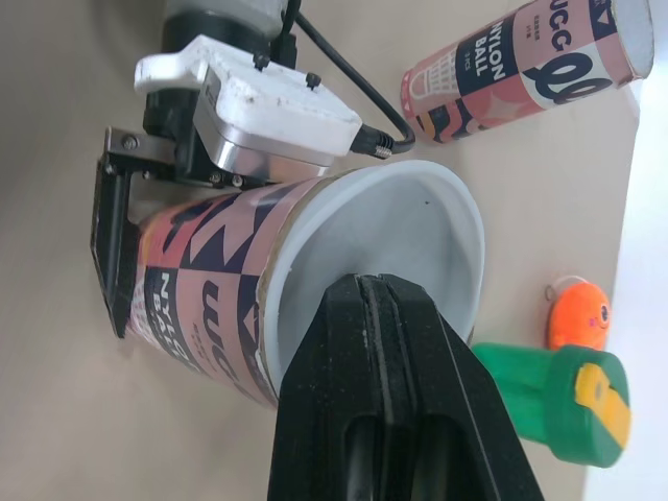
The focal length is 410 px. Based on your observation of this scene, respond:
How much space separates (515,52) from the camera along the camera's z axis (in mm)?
241

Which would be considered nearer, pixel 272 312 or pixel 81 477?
pixel 272 312

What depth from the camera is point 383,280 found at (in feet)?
0.30

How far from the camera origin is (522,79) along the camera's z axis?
24.5cm

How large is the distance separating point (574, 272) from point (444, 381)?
0.50 metres

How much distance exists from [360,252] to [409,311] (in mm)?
32

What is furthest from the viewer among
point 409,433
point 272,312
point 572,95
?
point 572,95

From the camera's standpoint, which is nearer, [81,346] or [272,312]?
[272,312]

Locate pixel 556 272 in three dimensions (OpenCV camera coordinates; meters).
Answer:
(0.247, 0.024, 0.456)

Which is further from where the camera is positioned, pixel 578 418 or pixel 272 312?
pixel 578 418

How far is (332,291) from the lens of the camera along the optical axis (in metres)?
0.08

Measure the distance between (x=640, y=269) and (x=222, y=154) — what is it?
0.62m

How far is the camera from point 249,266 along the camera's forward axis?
9.6 centimetres

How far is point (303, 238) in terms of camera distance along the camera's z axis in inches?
3.26

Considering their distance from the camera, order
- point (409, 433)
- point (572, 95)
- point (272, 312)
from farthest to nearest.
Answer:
1. point (572, 95)
2. point (272, 312)
3. point (409, 433)

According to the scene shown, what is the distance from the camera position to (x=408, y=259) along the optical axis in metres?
0.11

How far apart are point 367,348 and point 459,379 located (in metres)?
0.01

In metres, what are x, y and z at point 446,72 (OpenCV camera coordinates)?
(0.076, -0.121, 0.279)

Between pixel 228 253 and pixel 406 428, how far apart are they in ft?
0.22

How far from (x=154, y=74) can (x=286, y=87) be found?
55 millimetres

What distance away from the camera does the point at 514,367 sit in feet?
1.00

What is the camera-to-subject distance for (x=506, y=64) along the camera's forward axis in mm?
247

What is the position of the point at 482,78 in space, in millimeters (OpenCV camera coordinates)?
(94, -109, 260)
